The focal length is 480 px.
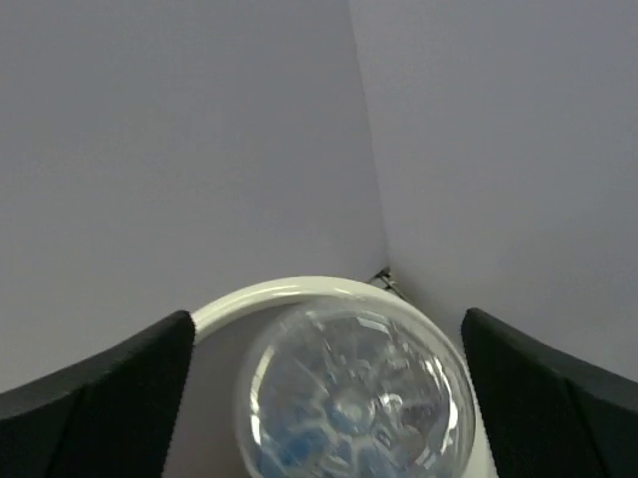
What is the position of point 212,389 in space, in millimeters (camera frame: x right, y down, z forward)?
(-88, 124, 391)

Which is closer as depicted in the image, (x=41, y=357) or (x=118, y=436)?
(x=118, y=436)

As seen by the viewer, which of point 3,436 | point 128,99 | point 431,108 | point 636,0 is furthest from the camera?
point 431,108

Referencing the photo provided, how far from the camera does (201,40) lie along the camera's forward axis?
44.3 cm

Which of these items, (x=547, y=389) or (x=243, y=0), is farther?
(x=243, y=0)

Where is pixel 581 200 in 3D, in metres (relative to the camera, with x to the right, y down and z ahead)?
(0.207, -0.030, 0.368)

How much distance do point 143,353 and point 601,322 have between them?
16.39 inches

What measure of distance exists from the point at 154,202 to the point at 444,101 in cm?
30.7

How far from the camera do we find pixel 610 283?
0.379 meters

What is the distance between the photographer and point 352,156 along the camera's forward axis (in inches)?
23.94

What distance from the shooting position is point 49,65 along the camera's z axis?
1.288ft

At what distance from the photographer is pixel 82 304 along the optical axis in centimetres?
51.1

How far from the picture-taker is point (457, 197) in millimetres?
512

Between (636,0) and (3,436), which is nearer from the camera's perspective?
(3,436)

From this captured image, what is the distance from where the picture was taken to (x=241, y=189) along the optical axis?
0.545 meters

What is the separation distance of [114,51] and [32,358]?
332 millimetres

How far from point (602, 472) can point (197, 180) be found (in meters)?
0.481

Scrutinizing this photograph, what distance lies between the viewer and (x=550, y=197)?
1.295 feet

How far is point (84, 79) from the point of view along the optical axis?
0.410 meters

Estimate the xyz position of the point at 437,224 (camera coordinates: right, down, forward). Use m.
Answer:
(0.144, -0.017, 0.574)

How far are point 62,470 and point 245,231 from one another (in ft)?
1.651

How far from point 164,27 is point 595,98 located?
1.150ft

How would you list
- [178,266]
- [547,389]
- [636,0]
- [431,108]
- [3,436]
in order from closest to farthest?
[3,436] < [547,389] < [636,0] < [431,108] < [178,266]
